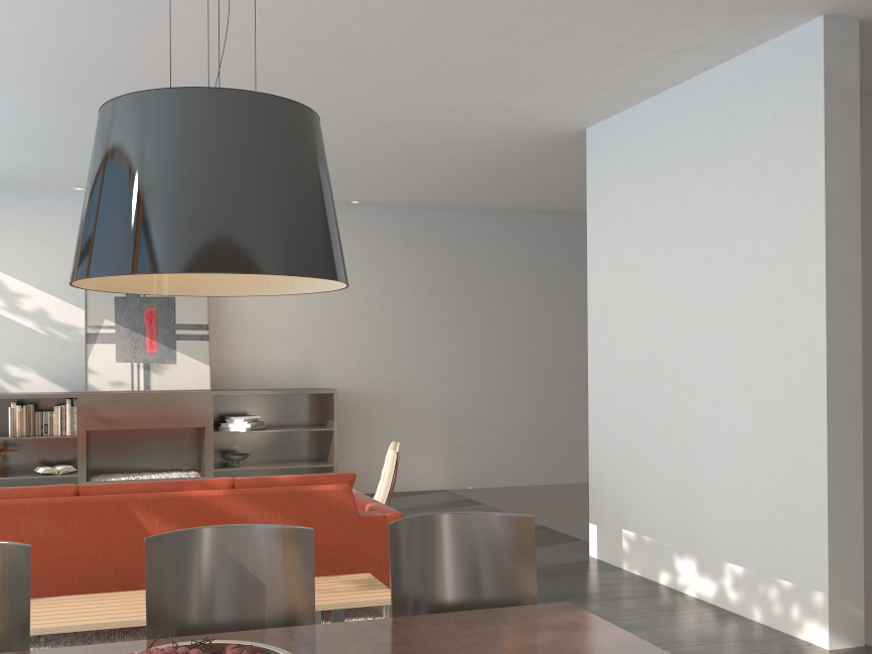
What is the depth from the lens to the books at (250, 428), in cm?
889.4
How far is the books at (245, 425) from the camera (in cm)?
889.4
